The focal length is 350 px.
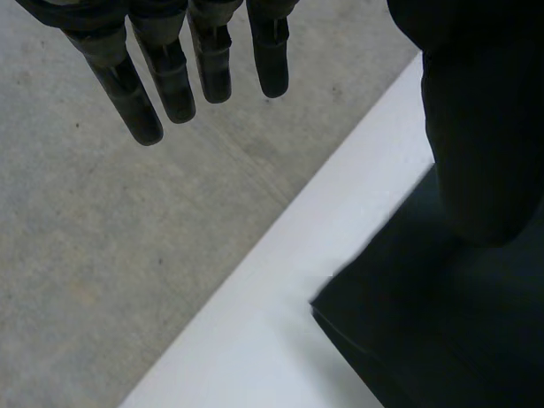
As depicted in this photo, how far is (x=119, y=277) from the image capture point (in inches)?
20.40

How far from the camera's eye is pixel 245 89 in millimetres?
578

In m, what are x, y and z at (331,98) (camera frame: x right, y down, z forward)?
(0.108, -0.192, 0.632)

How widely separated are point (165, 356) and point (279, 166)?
1.142 ft

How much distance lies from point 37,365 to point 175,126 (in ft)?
1.30

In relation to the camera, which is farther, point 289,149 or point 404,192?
point 289,149

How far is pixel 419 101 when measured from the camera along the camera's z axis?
563mm

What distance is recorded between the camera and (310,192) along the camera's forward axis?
0.58 meters

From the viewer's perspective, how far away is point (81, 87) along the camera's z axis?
1.626 feet

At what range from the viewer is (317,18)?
2.030 feet

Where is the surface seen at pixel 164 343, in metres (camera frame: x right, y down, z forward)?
(-0.169, 0.219, 0.542)

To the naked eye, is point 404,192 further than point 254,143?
No

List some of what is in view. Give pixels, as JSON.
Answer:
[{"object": "dark cloth", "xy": [453, 348]}]

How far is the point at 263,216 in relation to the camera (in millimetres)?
592

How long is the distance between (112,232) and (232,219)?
0.594 ft

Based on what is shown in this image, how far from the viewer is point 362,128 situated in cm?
61.9

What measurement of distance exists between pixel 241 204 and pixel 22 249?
0.31m
